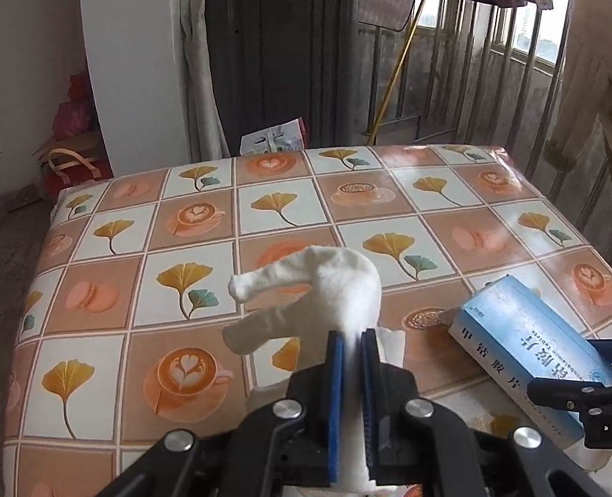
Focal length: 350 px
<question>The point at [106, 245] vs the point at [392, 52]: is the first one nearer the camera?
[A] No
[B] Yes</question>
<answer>B</answer>
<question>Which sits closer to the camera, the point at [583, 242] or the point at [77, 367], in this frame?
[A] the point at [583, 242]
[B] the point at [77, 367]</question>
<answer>B</answer>
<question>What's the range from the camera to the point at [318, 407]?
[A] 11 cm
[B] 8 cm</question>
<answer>B</answer>
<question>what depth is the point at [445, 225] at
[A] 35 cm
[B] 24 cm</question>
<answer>A</answer>
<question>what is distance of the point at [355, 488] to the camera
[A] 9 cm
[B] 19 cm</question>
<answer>A</answer>
